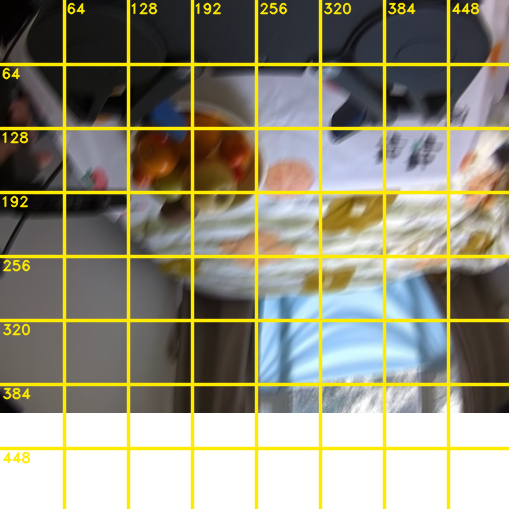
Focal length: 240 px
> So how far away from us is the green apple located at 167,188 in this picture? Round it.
Looks like 0.33m.
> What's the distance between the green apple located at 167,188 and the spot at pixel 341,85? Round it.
Best guess: 0.31m.
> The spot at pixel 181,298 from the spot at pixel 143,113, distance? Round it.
Roughly 1.56m.
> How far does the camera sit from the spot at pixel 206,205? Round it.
I'd estimate 0.28m.
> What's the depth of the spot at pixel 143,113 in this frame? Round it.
About 0.09m from the camera.
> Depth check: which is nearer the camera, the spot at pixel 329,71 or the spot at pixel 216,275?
Pretty sure it's the spot at pixel 329,71.
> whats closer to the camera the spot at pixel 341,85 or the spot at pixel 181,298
The spot at pixel 341,85 is closer to the camera.
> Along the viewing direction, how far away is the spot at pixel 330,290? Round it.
1.19m.
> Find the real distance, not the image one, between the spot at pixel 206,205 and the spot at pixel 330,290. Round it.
Approximately 1.14m.
